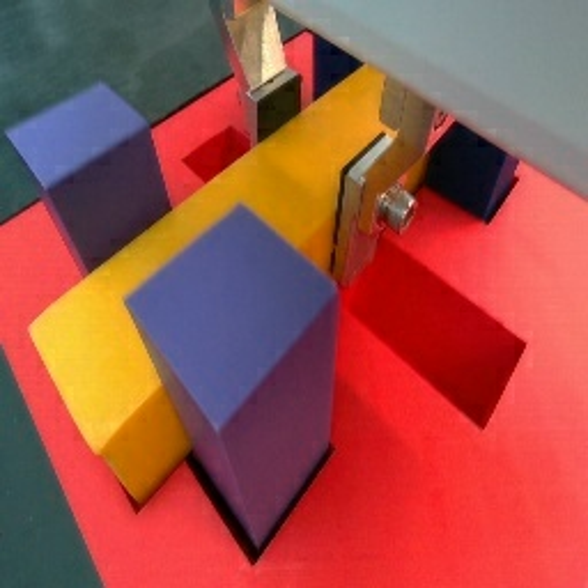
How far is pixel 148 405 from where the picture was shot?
0.086 metres

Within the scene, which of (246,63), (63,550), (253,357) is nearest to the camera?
(253,357)

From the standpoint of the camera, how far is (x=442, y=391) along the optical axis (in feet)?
0.543

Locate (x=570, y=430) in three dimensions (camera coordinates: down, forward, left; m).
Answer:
(0.031, 0.109, -0.087)

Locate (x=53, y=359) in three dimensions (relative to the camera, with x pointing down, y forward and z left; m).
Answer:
(0.012, 0.090, 0.059)

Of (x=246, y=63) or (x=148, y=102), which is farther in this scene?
(x=148, y=102)

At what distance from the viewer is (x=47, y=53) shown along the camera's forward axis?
263mm

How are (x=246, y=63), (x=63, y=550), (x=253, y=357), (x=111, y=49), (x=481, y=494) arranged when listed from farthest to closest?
(x=111, y=49), (x=63, y=550), (x=246, y=63), (x=481, y=494), (x=253, y=357)

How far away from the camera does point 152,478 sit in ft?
0.328

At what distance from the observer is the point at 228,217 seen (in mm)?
82

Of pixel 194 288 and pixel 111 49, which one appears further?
pixel 111 49

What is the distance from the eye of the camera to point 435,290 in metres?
0.145

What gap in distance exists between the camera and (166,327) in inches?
2.71

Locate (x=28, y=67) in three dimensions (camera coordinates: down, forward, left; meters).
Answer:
(-0.124, 0.258, 0.187)

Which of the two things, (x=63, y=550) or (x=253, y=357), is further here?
(x=63, y=550)

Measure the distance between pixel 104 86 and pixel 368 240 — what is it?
9.6 centimetres

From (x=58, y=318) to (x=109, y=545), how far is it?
0.160ft

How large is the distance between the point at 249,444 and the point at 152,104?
0.290 metres

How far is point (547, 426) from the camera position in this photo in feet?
0.362

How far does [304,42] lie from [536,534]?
247mm

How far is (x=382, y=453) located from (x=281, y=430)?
0.044 metres

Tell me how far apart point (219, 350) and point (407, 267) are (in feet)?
0.351

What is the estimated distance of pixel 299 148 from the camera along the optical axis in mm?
131
